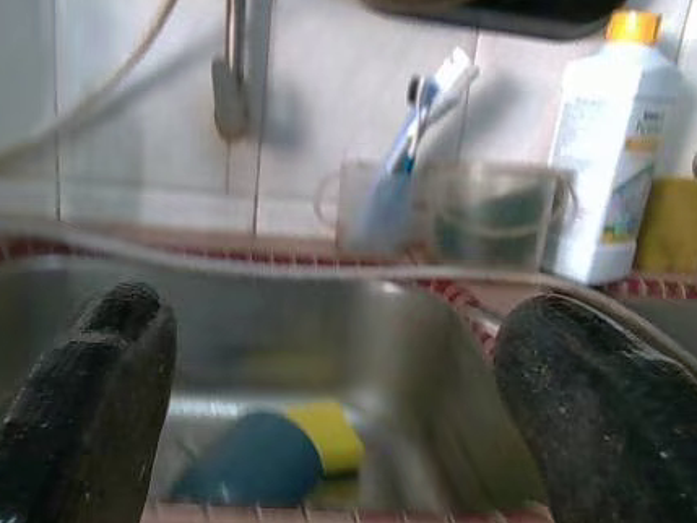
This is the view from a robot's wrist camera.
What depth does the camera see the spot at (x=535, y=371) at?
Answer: 95 millimetres from the camera.
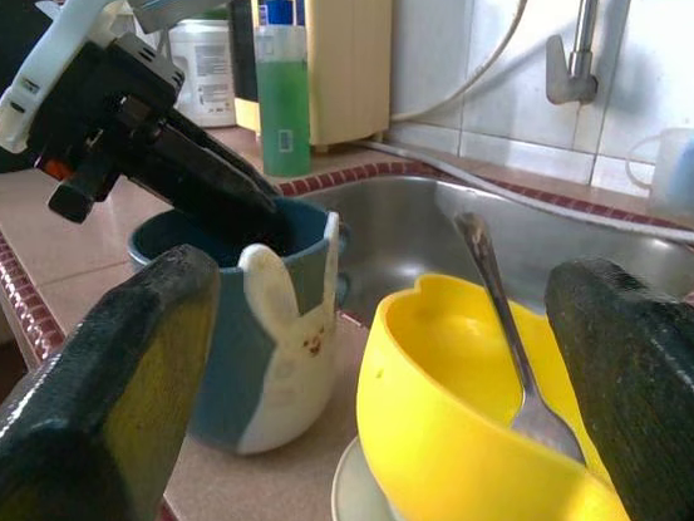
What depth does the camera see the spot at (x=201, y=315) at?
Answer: 89 millimetres from the camera.
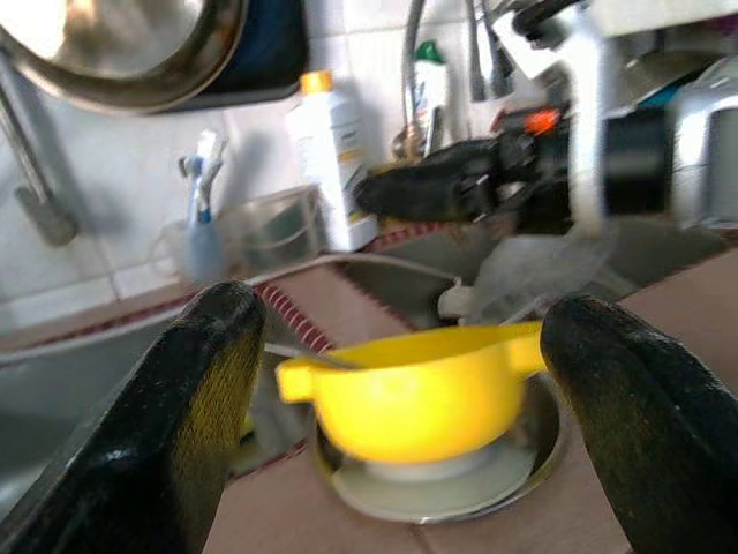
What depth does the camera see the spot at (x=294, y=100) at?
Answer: 650 millimetres from the camera.
